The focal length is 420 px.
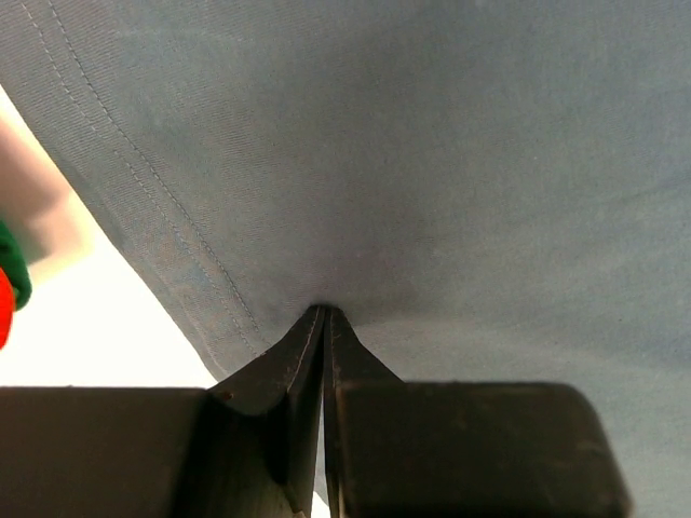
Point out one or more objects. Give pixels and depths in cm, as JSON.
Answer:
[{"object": "stitched hem", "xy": [141, 205], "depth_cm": 12.9}]

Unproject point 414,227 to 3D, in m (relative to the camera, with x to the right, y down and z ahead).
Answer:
(0.022, -0.012, 0.128)

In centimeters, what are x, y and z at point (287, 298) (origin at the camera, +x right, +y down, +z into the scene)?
(-1.8, 1.1, 14.3)

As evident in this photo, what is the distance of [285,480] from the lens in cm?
6.3

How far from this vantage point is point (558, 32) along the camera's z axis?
0.100 meters

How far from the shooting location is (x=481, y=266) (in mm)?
134

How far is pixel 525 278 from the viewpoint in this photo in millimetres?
136

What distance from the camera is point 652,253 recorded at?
0.129 metres

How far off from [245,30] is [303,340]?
0.078 metres

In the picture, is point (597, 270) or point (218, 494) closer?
point (218, 494)

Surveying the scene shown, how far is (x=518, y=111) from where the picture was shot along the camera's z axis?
11.1cm

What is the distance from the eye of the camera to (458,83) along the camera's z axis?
0.108 metres

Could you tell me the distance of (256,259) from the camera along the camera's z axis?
13.7 centimetres

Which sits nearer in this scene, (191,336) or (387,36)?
(387,36)

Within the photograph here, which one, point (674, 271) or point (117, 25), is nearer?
point (117, 25)

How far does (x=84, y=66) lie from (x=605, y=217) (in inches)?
5.94

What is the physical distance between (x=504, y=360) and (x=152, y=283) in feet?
0.422

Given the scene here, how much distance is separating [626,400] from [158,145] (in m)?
0.187
